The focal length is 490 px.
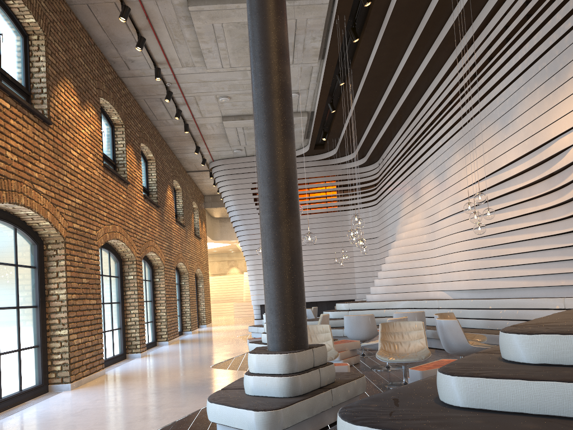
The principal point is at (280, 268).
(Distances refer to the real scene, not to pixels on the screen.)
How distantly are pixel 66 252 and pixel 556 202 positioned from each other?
6923mm

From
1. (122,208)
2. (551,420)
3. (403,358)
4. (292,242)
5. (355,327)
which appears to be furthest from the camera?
(122,208)

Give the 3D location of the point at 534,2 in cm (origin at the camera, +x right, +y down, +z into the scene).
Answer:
(323, -338, 628)

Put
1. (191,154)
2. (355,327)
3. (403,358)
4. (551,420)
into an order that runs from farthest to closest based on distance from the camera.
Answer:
1. (191,154)
2. (355,327)
3. (403,358)
4. (551,420)

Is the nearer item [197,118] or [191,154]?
[197,118]

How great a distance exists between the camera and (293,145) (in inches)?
178

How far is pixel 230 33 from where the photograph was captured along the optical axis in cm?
900

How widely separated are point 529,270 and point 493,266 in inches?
29.3

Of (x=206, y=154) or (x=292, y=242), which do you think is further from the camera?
(x=206, y=154)

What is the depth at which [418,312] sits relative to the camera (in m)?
8.73

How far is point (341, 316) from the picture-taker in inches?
461

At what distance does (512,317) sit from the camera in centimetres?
809

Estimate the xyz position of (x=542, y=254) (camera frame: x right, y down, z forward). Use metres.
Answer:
(3.88, -0.21, 7.31)

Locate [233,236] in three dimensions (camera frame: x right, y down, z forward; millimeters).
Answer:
(-2925, -1952, 30249)

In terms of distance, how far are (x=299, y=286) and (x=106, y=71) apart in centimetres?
768

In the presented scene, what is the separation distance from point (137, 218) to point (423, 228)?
6533 mm

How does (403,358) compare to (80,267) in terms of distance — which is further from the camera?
(80,267)

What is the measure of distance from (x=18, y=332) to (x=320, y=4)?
22.7ft

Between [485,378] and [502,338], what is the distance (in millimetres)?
519

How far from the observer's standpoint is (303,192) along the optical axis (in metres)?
17.2

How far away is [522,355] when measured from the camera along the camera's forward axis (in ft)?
8.95

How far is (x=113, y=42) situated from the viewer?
929 cm

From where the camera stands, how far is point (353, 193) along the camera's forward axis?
16.9 metres
